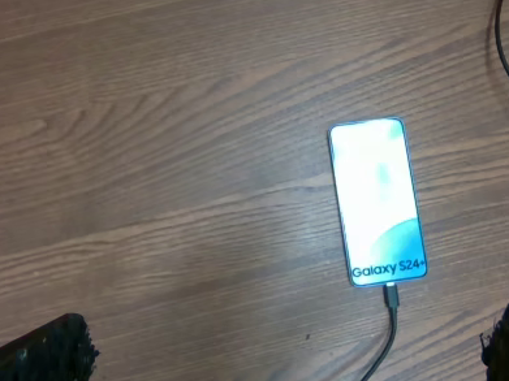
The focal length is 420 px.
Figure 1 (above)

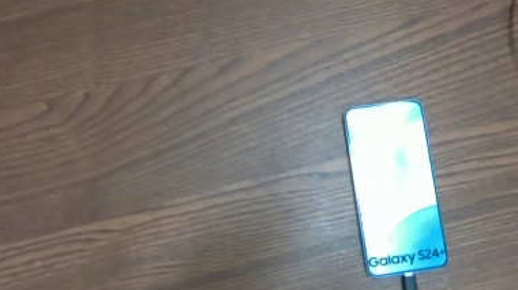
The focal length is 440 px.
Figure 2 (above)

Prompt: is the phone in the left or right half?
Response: right

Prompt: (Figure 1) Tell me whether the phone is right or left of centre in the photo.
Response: right

